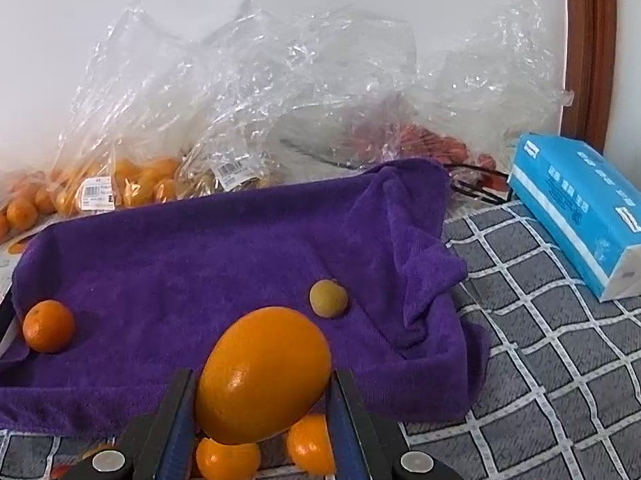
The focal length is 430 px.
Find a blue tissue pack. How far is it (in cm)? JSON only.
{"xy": [621, 245], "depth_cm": 21.1}
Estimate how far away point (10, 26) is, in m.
0.404
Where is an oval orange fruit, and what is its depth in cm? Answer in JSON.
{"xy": [268, 368], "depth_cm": 10.4}
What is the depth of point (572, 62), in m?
0.422
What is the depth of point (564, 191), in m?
0.268
